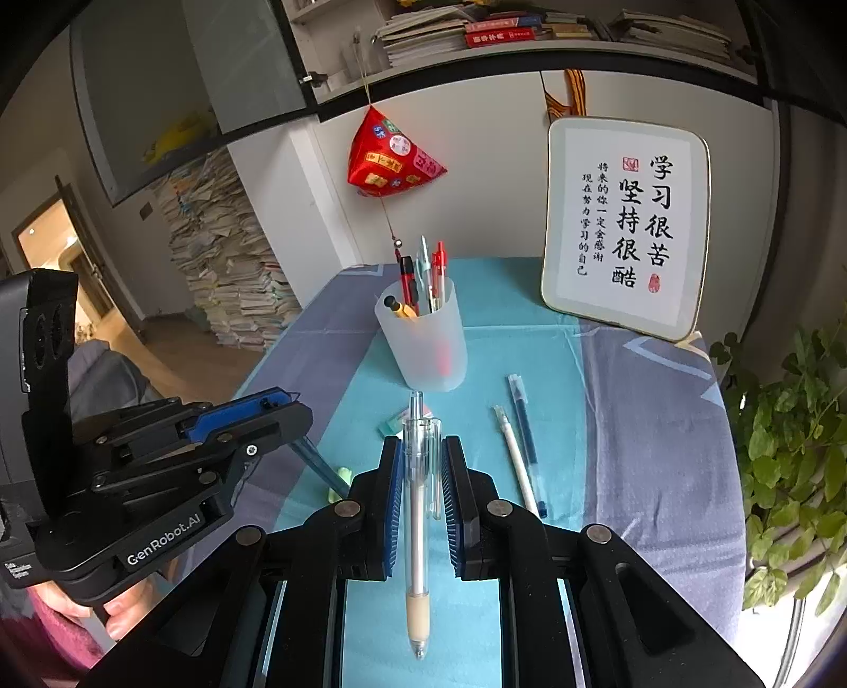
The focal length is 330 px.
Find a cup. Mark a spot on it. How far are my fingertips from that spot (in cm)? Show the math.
Where the fingertips would meet: pixel (423, 451), depth ≈ 12.9 cm
Cup: pixel (427, 345), depth ≈ 28.3 cm
Ahead = object depth − fingertip depth = 28.3 − 12.9 = 15.4 cm
Right of the fingertips ≈ 0.5 cm
Down from the fingertips ≈ -5.1 cm
Total distance = √(ahead² + right² + down²) = √(15.4² + 0.5² + (-5.1)²) = 16.2 cm
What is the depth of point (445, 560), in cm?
20.1
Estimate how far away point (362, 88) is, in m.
0.51
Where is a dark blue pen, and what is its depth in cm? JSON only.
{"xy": [519, 395], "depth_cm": 28.9}
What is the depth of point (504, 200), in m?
0.60
